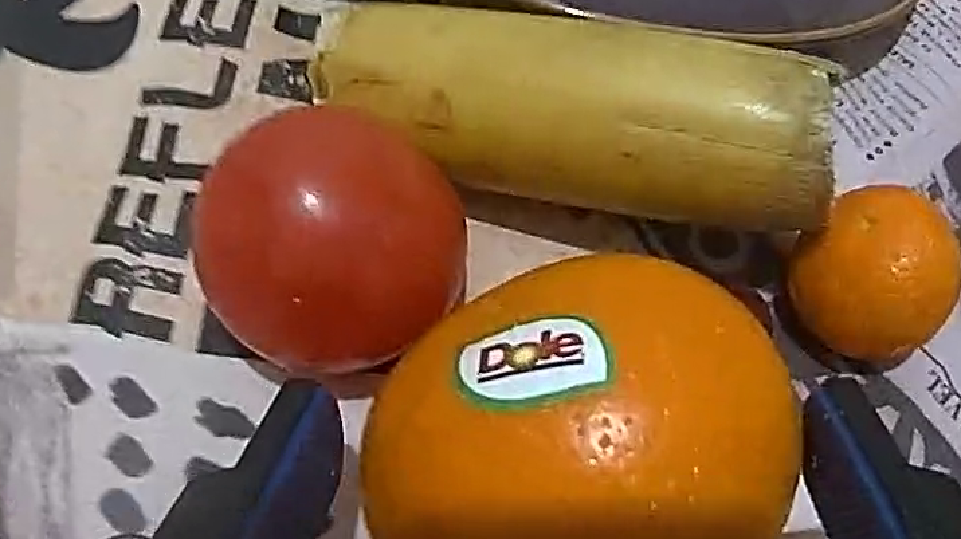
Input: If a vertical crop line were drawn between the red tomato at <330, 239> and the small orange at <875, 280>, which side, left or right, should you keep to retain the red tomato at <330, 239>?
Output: left
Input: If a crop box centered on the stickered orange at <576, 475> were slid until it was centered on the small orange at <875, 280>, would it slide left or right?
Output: right
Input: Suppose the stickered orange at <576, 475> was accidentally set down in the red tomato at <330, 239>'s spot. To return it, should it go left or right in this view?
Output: right
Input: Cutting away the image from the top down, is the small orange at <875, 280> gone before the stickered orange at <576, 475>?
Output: yes
